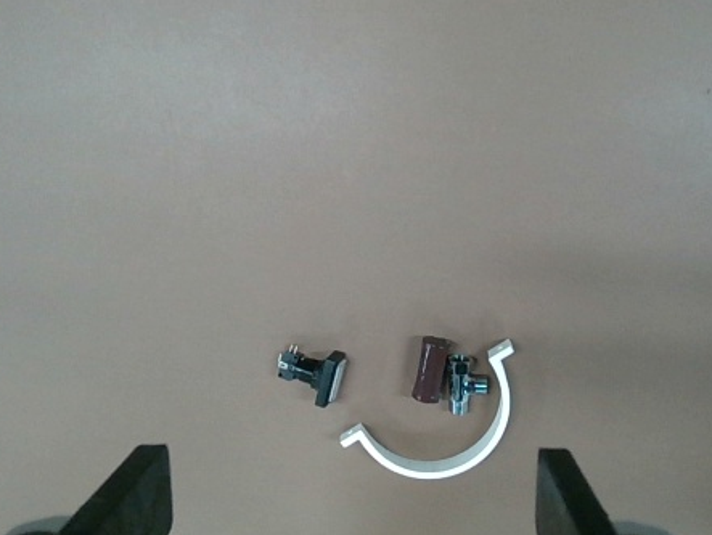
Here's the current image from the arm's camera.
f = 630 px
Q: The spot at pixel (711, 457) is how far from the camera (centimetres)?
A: 62.4 centimetres
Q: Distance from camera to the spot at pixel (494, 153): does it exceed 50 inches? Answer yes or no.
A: no
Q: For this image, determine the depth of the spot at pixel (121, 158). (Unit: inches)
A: 24.6 inches
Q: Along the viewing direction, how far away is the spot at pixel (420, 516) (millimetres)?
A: 664 millimetres
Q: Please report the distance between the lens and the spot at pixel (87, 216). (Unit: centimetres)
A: 63.9 centimetres
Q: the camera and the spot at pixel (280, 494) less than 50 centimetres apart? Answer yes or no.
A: no
